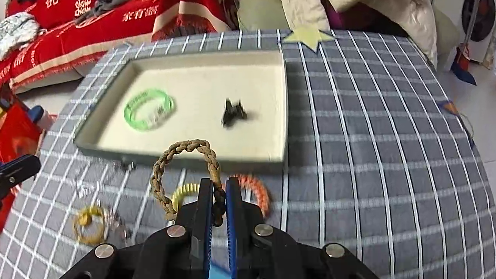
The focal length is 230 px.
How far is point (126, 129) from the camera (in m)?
0.343
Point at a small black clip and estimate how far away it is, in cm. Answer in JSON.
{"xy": [232, 112], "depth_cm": 30.9}
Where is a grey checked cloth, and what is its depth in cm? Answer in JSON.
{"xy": [384, 175], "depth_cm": 21.7}
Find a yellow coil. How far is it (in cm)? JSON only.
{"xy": [188, 188], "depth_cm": 25.6}
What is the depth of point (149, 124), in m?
0.332
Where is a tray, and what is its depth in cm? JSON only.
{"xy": [199, 82], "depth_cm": 38.4}
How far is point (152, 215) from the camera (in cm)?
24.6
